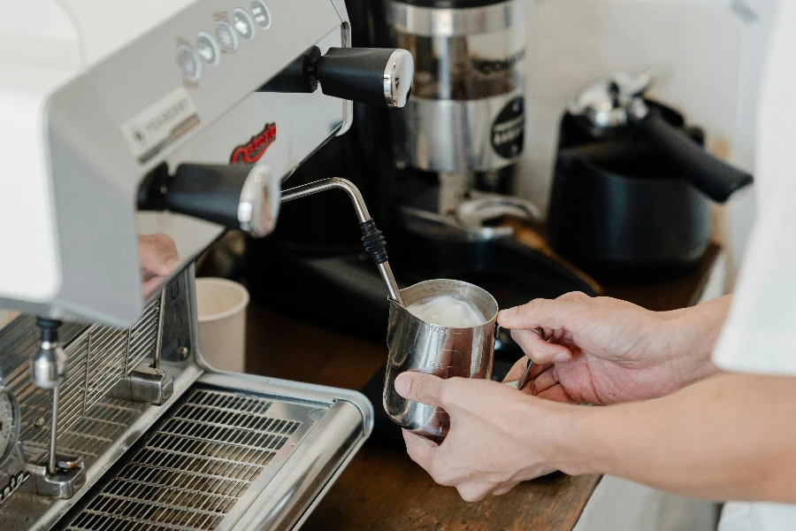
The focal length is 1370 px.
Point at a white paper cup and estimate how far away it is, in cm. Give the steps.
Location: (222, 323)
Opposite edges: (217, 279), (227, 370)
Apparent size = √((227 − 217)² + (370 − 279)²) = 92 px
True size ≈ 8.9 cm
Distance from the camera = focal length × true size ÷ apparent size = 1370 × 8.9 ÷ 92 = 132.5 cm
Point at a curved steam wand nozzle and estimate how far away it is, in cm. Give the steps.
Location: (364, 226)
Opposite edges: (317, 180), (402, 304)
Apparent size = √((402 − 317)² + (304 − 180)²) = 150 px
True size ≈ 11.6 cm
Distance from the camera = focal length × true size ÷ apparent size = 1370 × 11.6 ÷ 150 = 105.9 cm
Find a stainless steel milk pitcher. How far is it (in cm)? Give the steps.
Location: (436, 351)
Opposite edges: (404, 427), (464, 282)
Apparent size = √((464 − 404)² + (427 − 282)²) = 157 px
True size ≈ 12.3 cm
Distance from the camera = focal length × true size ÷ apparent size = 1370 × 12.3 ÷ 157 = 107.3 cm
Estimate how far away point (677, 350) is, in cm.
120.3
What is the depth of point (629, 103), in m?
1.644
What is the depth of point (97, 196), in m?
0.832
